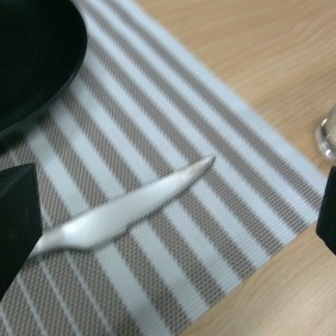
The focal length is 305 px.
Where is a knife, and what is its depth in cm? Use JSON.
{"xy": [126, 210], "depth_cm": 17.4}
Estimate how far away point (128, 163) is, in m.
0.195
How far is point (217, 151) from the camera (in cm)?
20.6
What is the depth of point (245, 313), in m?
0.153
